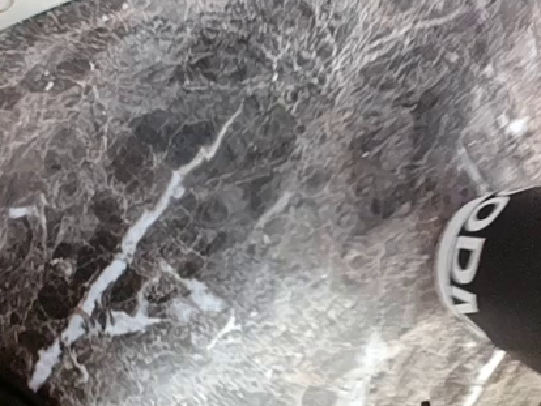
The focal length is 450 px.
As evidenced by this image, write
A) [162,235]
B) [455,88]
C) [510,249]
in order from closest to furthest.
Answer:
1. [510,249]
2. [162,235]
3. [455,88]

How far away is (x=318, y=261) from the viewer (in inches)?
6.67

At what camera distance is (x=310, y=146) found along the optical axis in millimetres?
168

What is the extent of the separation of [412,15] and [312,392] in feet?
0.541

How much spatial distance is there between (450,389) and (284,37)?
0.566ft

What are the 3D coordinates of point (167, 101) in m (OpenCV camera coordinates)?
(-0.037, -0.036, 0.155)

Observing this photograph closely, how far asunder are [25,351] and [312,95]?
0.146 m

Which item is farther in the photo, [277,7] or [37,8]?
[277,7]

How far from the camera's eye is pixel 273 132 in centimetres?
16.4

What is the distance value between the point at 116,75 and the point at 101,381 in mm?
113

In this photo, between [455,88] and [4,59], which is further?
[455,88]

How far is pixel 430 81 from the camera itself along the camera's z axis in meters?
0.179

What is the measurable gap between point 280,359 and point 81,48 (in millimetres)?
138

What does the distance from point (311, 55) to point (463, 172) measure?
0.084 metres

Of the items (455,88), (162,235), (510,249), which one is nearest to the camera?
(510,249)

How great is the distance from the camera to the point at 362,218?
6.82 inches

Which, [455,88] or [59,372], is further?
[455,88]

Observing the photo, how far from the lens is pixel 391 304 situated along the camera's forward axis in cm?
17.8

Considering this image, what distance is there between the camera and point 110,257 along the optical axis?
0.151 meters

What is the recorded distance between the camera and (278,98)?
0.164 metres

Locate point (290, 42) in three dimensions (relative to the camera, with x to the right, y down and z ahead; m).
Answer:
(0.007, -0.061, 0.164)

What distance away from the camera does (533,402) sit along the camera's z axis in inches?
7.97

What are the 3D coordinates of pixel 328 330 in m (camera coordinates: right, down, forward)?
(0.023, 0.051, 0.171)
